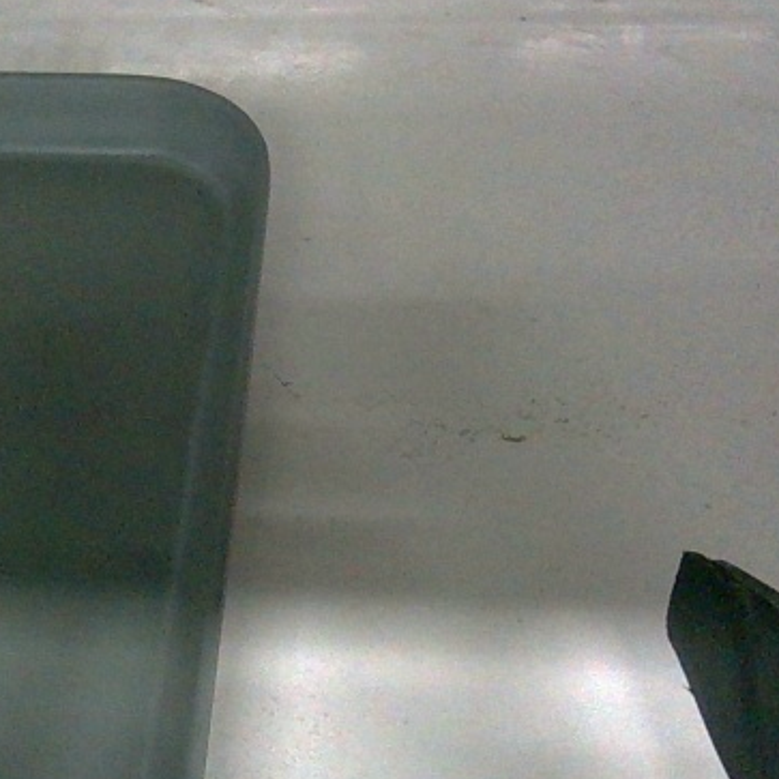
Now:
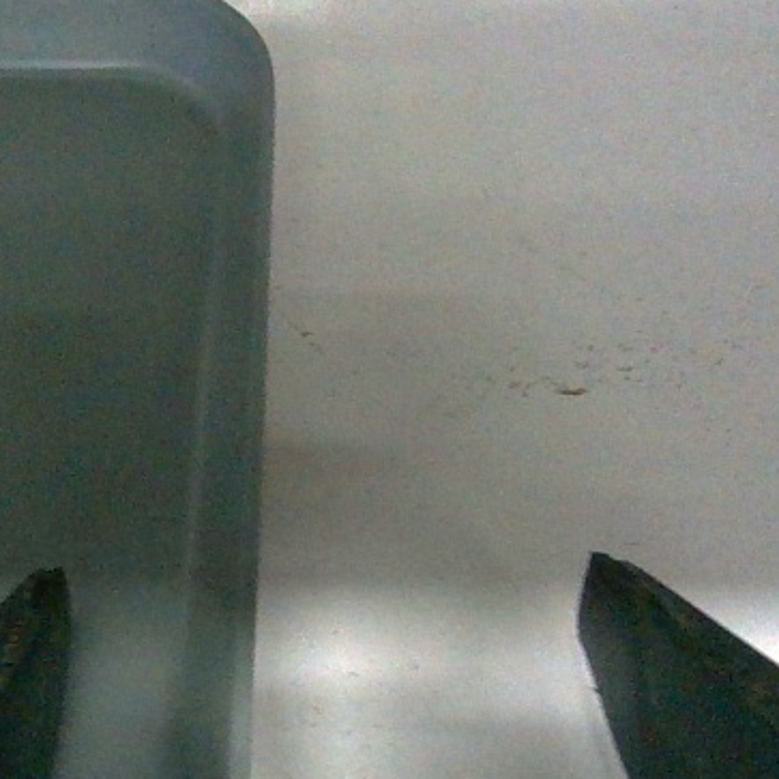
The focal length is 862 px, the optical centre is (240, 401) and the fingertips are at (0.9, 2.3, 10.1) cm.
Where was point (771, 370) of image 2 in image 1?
[690, 424]
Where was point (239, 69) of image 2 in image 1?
[240, 156]
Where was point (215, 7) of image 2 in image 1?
[219, 102]
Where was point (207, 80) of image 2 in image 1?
[210, 164]
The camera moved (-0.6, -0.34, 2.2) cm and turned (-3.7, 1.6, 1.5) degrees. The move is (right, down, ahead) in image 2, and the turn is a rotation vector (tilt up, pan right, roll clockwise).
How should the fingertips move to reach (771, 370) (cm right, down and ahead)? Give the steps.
In image 1: (690, 424)
Lens distortion: small
Corrected for the turn = (690, 424) rotated by (3.7, -1.6, -1.5) degrees = (660, 357)
Disparity in x = 660 - 771 = -111 px
Pixels from centre = 660 - 240 = 420 px
Depth = (focal length * move right - pixels from centre * move ahead) / disparity = (862 * (-0.6) - 420 * 2.2) / (-111) = (-517.2 - 924) / (-111) = -1441.2 / (-111) = 13.0 cm
Right of the camera = (x - centre x) * depth / focal length = (771 - 240) * 13.0 / 862 = 8.0 cm
Down from the camera = (y - centre y) * depth / focal length = (370 - 401) * 13.0 / 862 = -0.5 cm
Offset = (right, down, depth) - fingertips = (8.0, -0.5, 13.0) - (0.9, 2.3, 10.1) = (7.1, -2.8, 2.9) cm
Between the fingers? no
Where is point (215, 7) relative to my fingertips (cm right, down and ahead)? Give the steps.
In image 1: (219, 102)
Lens distortion: small
Corrected for the turn = (219, 102) rotated by (3.7, -1.6, -1.5) degrees = (185, 39)
Disparity in y = 39 - 7 = 32 px
Pixels from centre = 39 - 401 = -362 px
Depth = (focal length * move down - pixels from centre * move ahead) / disparity = (862 * (-0.34) - (-362) * 2.2) / 32 = (-293.08 - (-796.4)) / 32 = 503.32 / 32 = 15.7 cm
Right of the camera = (x - centre x) * depth / focal length = (215 - 240) * 15.7 / 862 = -0.5 cm
Down from the camera = (y - centre y) * depth / focal length = (7 - 401) * 15.7 / 862 = -7.2 cm
Offset = (right, down, depth) - fingertips = (-0.5, -7.2, 15.7) - (0.9, 2.3, 10.1) = (-1.4, -9.5, 5.6) cm
Between the fingers? no
